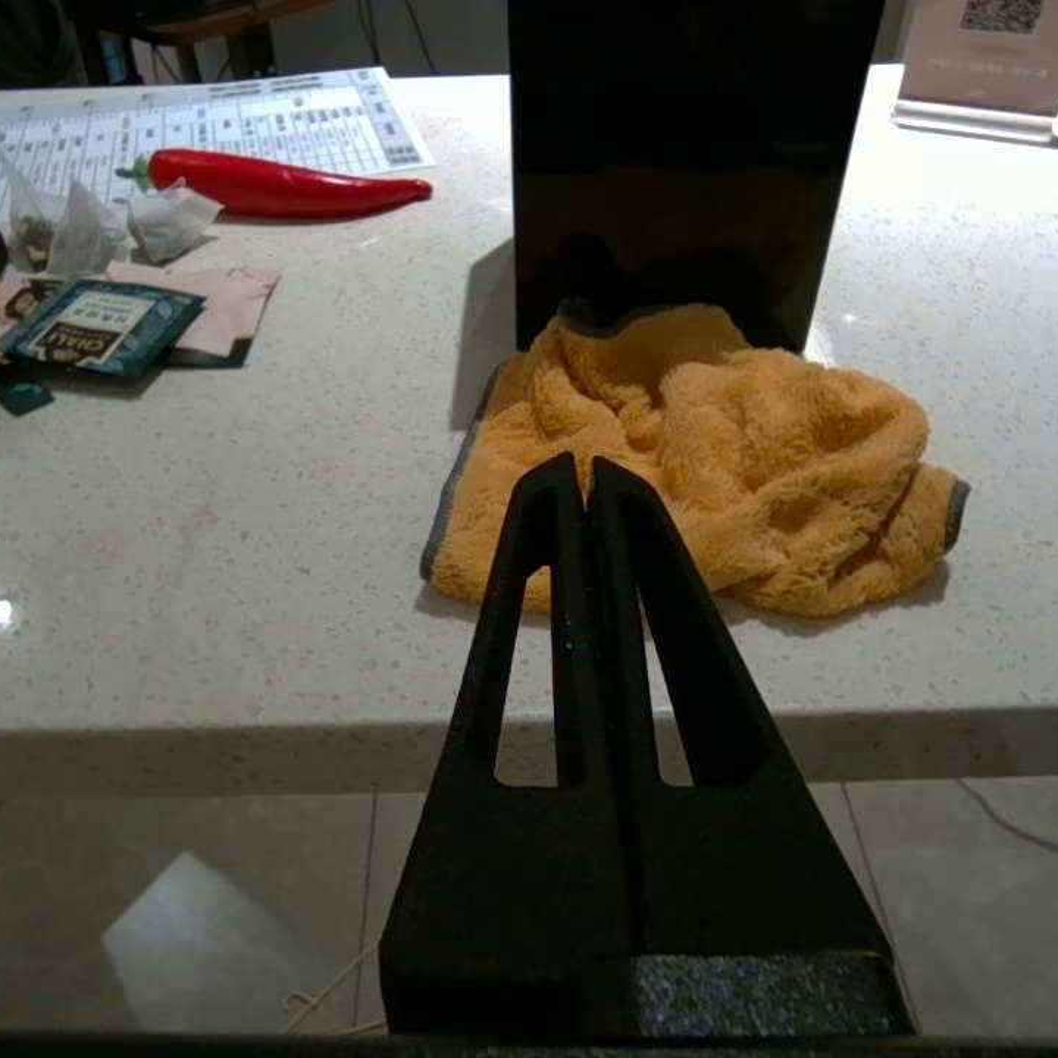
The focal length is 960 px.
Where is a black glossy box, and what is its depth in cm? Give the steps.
Pixel: (685, 97)
Edges: (515, 174), (844, 174)
Apparent size = 844 − 515 = 329 px
Actual size ≈ 13.2 cm
Depth = focal length × actual size / apparent size = 960 × 13.2 / 329 = 38.5 cm
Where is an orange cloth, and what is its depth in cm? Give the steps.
Pixel: (770, 438)
Edges: (469, 447), (944, 470)
Apparent size = √((944 − 469)² + (470 − 447)²) = 476 px
Actual size ≈ 17.7 cm
Depth = focal length × actual size / apparent size = 960 × 17.7 / 476 = 35.7 cm
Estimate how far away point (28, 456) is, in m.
0.40
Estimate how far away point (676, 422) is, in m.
0.36
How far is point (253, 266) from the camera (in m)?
0.52
